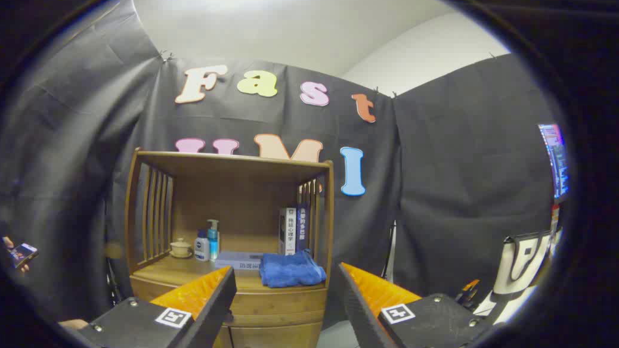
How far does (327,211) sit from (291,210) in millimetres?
179

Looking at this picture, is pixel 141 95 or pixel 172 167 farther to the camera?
pixel 141 95

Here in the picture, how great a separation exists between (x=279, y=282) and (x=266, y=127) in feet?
2.785

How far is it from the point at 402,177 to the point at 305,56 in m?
1.769

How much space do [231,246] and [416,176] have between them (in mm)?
1168

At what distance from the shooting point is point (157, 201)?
51.6 cm

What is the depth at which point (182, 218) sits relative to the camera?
67.1 cm

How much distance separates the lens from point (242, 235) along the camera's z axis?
0.739 metres

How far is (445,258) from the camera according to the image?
79.4cm

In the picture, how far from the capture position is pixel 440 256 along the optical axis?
0.827 m

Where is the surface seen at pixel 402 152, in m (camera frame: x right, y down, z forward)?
(0.679, -0.190, 1.302)

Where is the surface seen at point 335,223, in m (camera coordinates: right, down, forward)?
(0.139, 0.289, 0.981)

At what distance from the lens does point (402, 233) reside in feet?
3.652

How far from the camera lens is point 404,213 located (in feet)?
3.759

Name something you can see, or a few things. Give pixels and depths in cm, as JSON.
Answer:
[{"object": "wooden cabinet", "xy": [258, 323], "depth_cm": 34.9}]

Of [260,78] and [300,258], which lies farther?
[260,78]

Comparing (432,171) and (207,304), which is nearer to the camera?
(207,304)

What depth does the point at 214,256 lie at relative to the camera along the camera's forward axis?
61.1 centimetres
